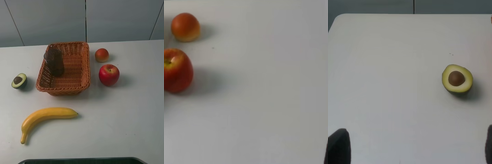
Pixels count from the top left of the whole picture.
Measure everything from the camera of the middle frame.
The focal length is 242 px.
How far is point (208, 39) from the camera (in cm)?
57.0
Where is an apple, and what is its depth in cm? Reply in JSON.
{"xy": [172, 70], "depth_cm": 43.6}
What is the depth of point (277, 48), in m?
0.523
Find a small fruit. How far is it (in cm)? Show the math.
Position in the image: (185, 27)
Endpoints: (171, 27), (199, 27)
Size in pixels = 199 − 171 = 28 px
Actual size ≈ 6.6 cm
Distance from the camera = focal length × actual size / size in pixels = 242 × 6.6 / 28 = 57.0 cm
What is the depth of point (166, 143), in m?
0.423
